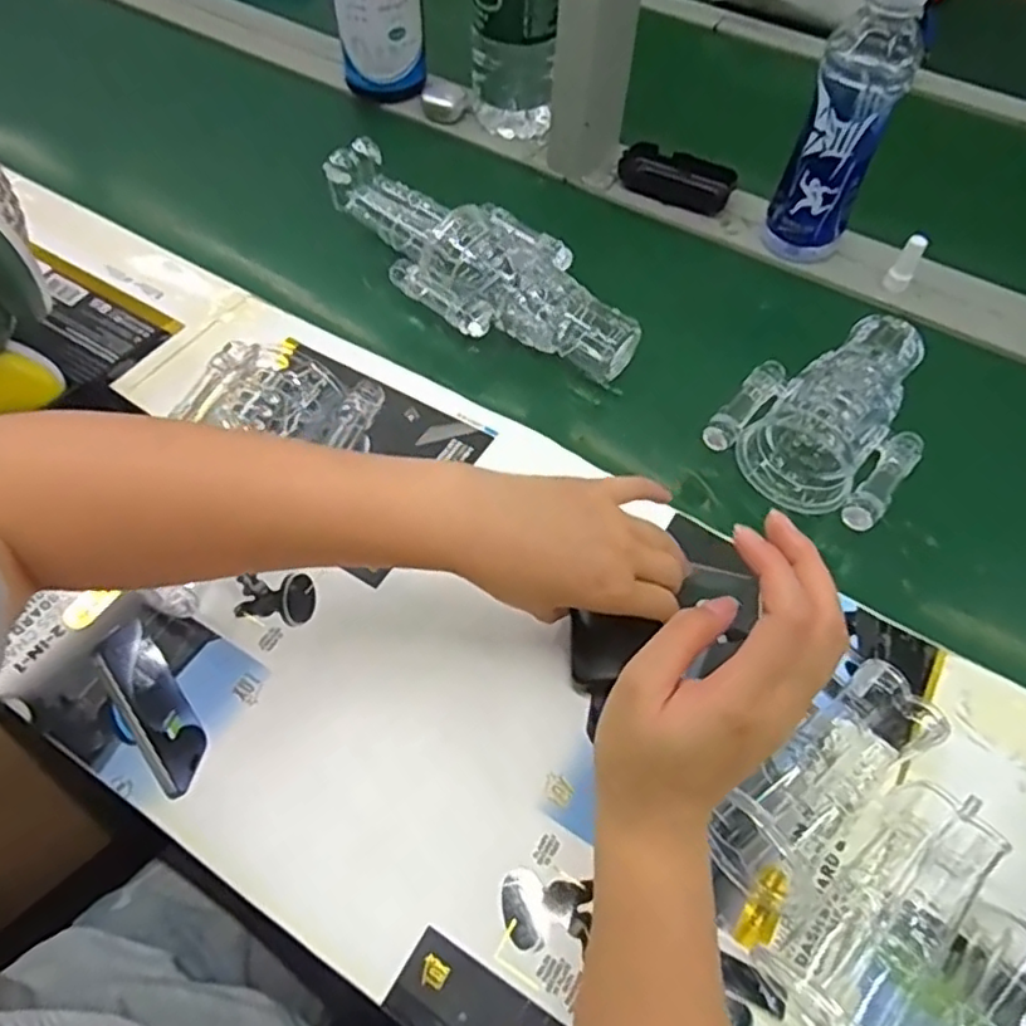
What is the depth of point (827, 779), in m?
0.380
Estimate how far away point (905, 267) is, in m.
0.643
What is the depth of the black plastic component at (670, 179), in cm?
73.1
